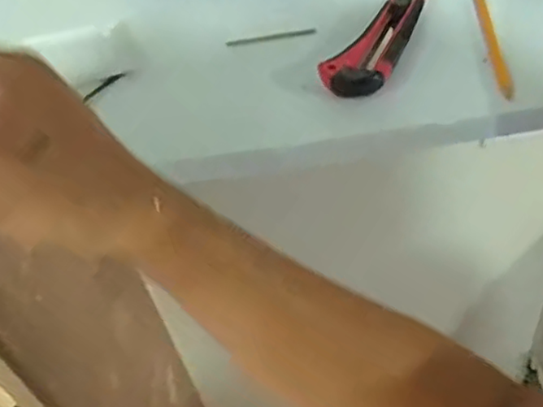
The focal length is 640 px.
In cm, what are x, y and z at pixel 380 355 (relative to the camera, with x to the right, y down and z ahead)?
(6.2, 8.5, 35.3)

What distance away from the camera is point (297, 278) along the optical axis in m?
0.352

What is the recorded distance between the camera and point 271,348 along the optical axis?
35.0 cm

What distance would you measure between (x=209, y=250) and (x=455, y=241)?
1.020m

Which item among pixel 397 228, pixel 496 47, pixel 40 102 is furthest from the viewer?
pixel 397 228

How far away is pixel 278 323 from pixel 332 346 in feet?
0.107

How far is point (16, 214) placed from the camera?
0.295 metres

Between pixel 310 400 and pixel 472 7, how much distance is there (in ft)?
1.105

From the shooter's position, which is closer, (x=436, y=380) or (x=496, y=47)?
(x=436, y=380)

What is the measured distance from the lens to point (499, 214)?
1.152 m

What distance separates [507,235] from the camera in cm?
118.7

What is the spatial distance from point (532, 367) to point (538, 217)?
1.423 feet

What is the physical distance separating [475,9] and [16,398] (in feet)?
1.531

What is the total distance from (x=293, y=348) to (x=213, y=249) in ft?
0.230

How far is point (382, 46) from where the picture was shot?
19.14 inches

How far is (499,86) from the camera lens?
0.418 m

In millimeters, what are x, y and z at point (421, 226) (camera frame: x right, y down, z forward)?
(309, 47, 1272)

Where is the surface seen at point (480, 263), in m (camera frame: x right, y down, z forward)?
(0.440, 0.127, 1.281)

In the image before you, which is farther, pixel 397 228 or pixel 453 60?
pixel 397 228

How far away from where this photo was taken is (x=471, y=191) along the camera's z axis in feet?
3.708

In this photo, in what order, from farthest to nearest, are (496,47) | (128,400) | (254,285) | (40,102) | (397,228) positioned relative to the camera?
(397,228), (128,400), (496,47), (254,285), (40,102)

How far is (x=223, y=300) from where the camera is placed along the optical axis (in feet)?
1.126
